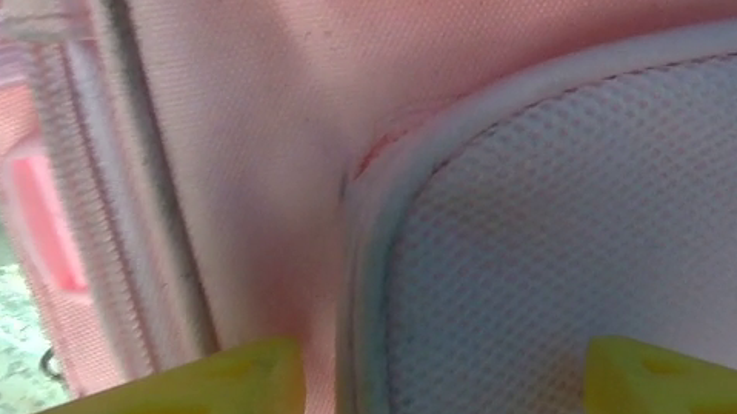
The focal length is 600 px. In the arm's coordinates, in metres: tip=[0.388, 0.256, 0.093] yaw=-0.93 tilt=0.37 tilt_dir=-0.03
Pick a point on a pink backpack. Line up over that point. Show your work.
Pink backpack: pixel (443, 74)
Spot straight below the gripper: (443, 365)
Offset right in the picture: about 0.003 m
Offset up in the picture: about 0.044 m
Picture right, in the arm's axes = (cos(yaw), sin(yaw)) = (cos(-0.93), sin(-0.93)) = (0.598, -0.802)
Picture up, in the arm's axes = (-sin(yaw), cos(yaw)) = (0.802, 0.598)
Move = offset right * picture right + offset up * picture up = 0.003 * (0.598, -0.802) + 0.044 * (0.802, 0.598) = (0.037, 0.024) m
Target = tip + move = (0.388, 0.256) + (0.037, 0.024) = (0.425, 0.280) m
Distance to move = sqrt(0.037^2 + 0.024^2) = 0.044 m
Lined up before the move (within 0.02 m)? 0.044 >= 0.02, so no
